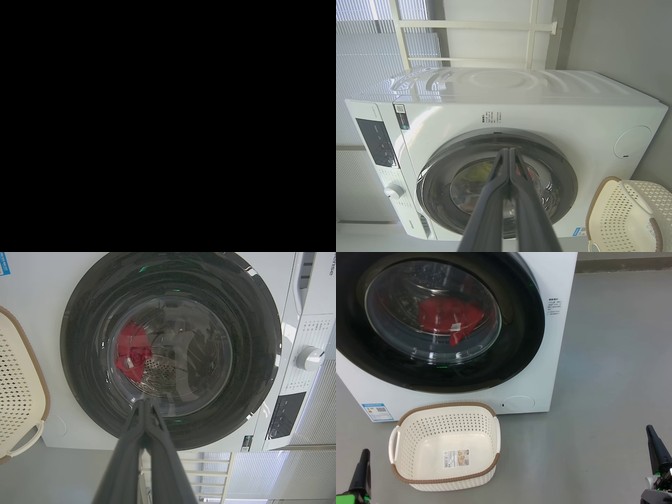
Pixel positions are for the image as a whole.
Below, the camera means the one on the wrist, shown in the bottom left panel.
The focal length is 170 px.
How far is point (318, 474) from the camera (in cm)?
135.2
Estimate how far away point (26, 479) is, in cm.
50.3
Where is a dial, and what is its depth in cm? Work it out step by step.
Position in the image: (309, 358)
Edges: (305, 370), (313, 346)
Apparent size = sqrt((313 - 305)^2 + (370 - 346)^2) = 25 px
Real size ≈ 5.3 cm
Depth = focal length * real size / apparent size = 170 * 5.3 / 25 = 36.0 cm
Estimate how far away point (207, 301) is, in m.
0.33
